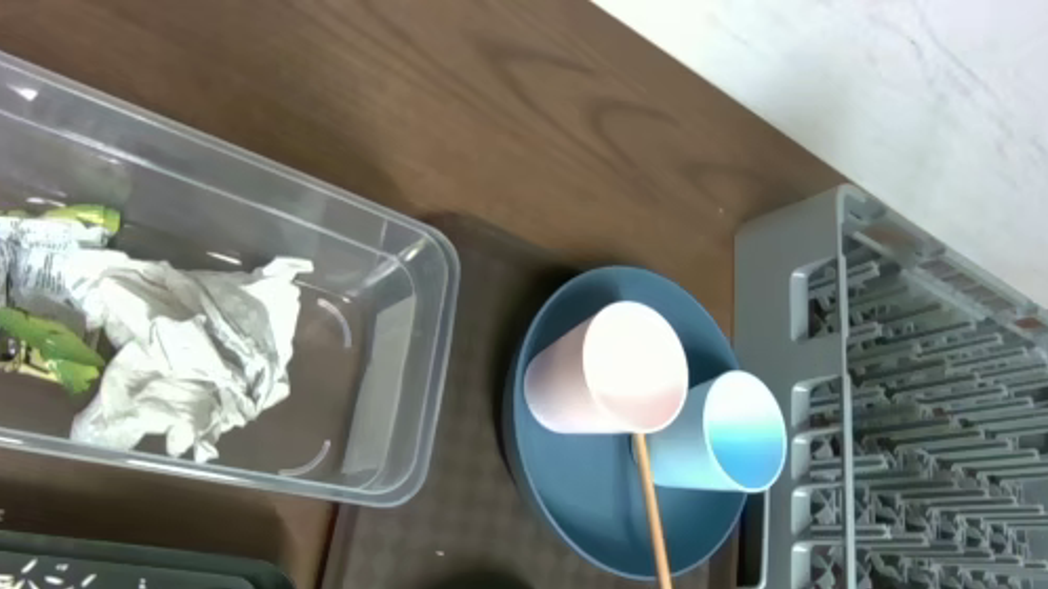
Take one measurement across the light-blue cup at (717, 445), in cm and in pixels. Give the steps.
Actual size ≈ 6.9 cm
Opposite edges: (717, 377), (717, 489)
Size in pixels = 489 − 377 = 112 px
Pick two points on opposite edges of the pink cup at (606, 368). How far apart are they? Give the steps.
Actual size ≈ 6.9 cm
Opposite edges: (606, 308), (606, 432)
Size in pixels = 432 − 308 = 124 px
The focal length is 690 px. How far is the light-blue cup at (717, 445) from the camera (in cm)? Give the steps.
Depth = focal length × actual size ÷ size in pixels = 690 × 6.9 ÷ 112 = 42.5 cm
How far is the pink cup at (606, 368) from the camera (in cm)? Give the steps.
Depth = focal length × actual size ÷ size in pixels = 690 × 6.9 ÷ 124 = 38.4 cm
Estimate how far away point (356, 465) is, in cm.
35.3
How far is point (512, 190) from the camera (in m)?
0.478
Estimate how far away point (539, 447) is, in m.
0.444
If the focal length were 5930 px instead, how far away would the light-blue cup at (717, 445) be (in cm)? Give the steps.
Depth = focal length × actual size ÷ size in pixels = 5930 × 6.9 ÷ 112 = 365.3 cm
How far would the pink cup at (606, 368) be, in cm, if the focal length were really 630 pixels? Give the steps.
Depth = focal length × actual size ÷ size in pixels = 630 × 6.9 ÷ 124 = 35.1 cm
